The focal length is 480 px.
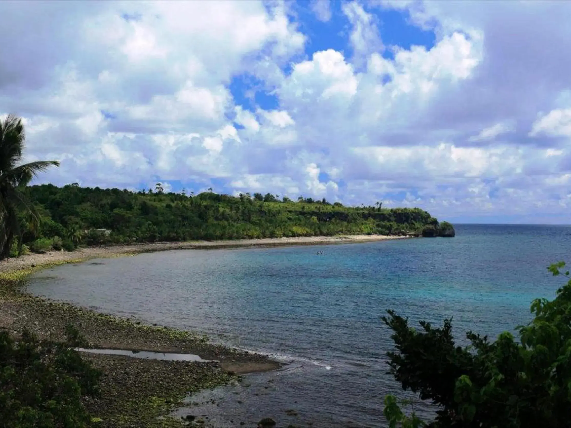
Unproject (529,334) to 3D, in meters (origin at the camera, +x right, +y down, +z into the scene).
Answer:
(3.52, 1.74, 6.98)

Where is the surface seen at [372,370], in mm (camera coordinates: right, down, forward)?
(3911, 7086, 21797)

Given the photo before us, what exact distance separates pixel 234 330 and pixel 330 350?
717 centimetres

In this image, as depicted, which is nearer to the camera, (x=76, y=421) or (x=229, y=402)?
(x=76, y=421)

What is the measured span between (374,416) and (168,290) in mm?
34031

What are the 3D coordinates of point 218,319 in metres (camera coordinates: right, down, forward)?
(-4.64, 7.31, 33.23)

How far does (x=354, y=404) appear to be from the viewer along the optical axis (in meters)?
17.6

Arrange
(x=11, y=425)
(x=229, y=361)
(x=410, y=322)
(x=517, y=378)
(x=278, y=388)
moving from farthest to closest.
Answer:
(x=410, y=322) > (x=229, y=361) > (x=278, y=388) > (x=11, y=425) > (x=517, y=378)

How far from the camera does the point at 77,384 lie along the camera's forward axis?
10570 millimetres

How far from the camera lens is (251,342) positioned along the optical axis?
26.7 metres

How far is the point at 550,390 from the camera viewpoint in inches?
245

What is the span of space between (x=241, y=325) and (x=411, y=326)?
436 inches

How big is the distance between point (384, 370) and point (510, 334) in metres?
15.4

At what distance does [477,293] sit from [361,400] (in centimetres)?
3328

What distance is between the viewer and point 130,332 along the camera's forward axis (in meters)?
27.5

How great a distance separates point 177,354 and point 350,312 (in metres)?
16.5

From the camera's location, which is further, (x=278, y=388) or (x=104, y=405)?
(x=278, y=388)

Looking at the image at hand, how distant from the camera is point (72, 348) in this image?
43.3 feet

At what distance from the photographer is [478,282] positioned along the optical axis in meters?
56.2

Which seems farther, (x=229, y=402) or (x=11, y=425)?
(x=229, y=402)

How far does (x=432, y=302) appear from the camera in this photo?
4175cm

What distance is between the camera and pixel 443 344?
7.80m

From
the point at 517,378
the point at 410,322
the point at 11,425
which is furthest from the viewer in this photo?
the point at 410,322
